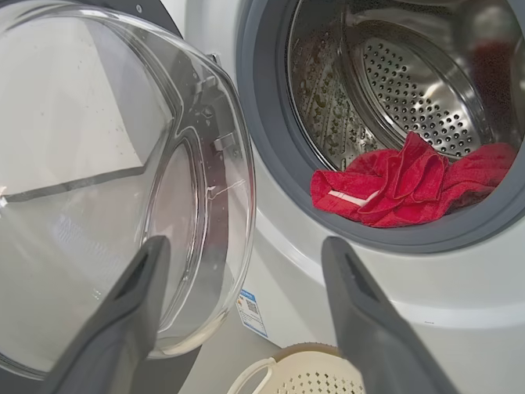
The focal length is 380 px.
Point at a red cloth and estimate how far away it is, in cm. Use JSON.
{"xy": [399, 188], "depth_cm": 41.1}
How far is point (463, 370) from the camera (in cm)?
37.1
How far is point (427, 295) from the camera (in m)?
0.383
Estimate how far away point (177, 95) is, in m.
0.273
